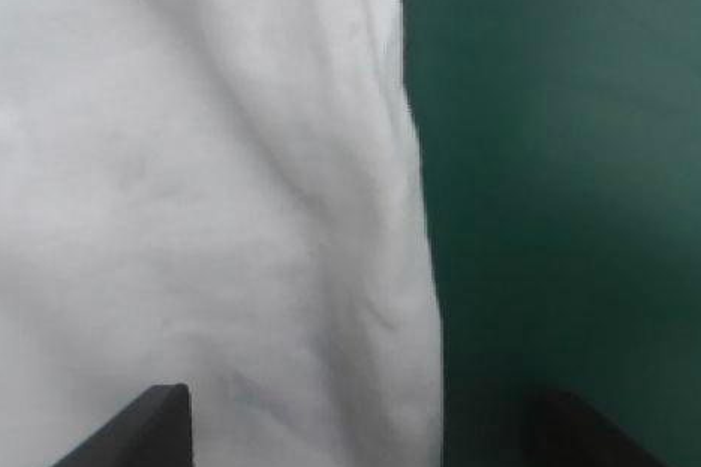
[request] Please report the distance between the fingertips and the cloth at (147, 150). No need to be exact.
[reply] 2 inches
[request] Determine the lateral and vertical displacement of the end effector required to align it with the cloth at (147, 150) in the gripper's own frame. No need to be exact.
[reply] 1 inch left; 2 inches up
